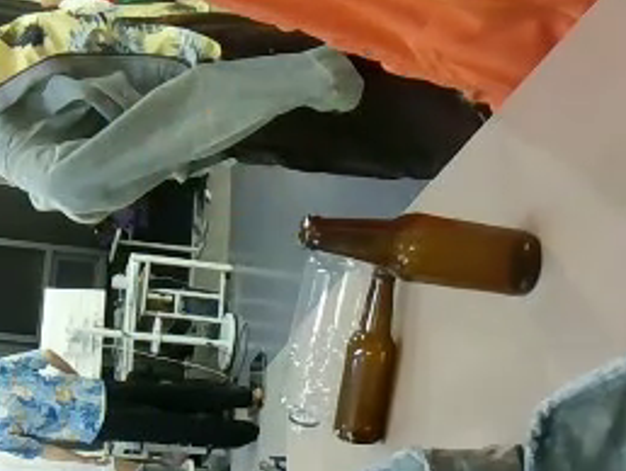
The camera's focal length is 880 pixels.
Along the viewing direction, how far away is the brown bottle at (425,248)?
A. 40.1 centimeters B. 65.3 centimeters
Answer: B
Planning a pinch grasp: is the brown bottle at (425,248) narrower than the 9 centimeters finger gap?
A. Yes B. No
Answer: A
